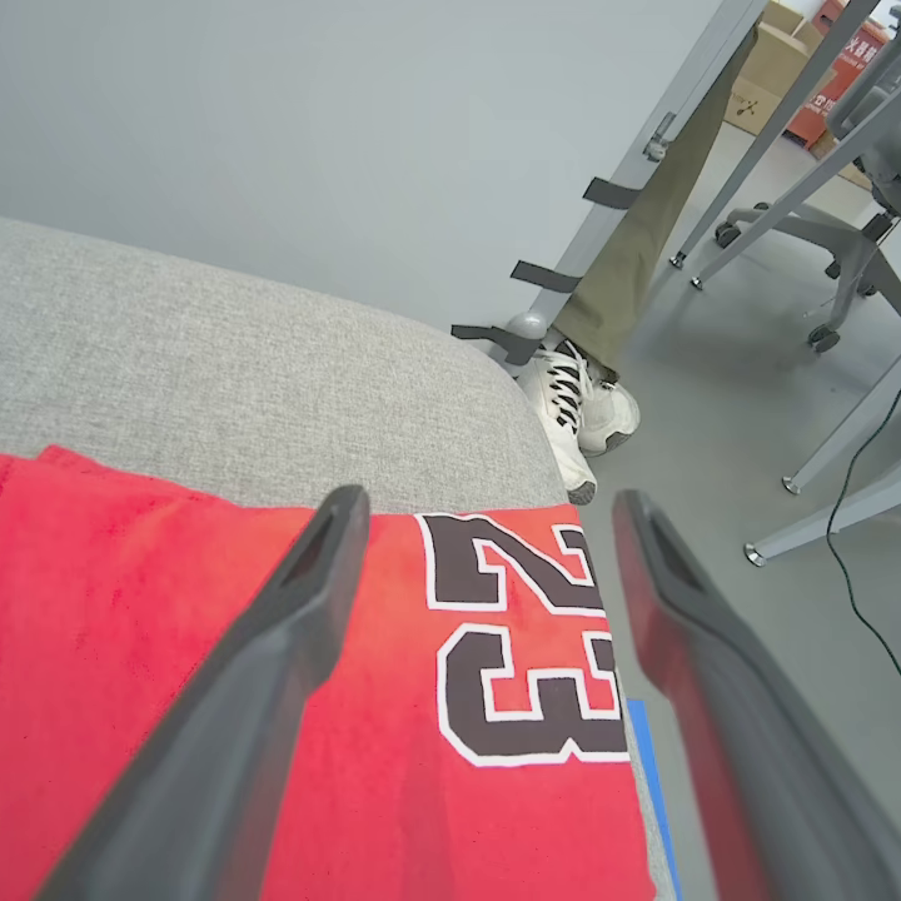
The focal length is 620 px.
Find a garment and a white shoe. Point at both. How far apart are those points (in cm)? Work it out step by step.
Garment: pixel (65, 573), depth ≈ 16.6 cm
White shoe: pixel (611, 417), depth ≈ 84.2 cm
Gap in the image plane ≈ 31.8 cm
Depth gap = 84.2 - 16.6 = 67.6 cm
Total distance = √(gap in the image plane² + depth gap²) = √(31.8² + 67.6²) = 74.7 cm
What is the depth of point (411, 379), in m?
0.330
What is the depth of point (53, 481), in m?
0.177
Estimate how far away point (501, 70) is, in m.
0.428
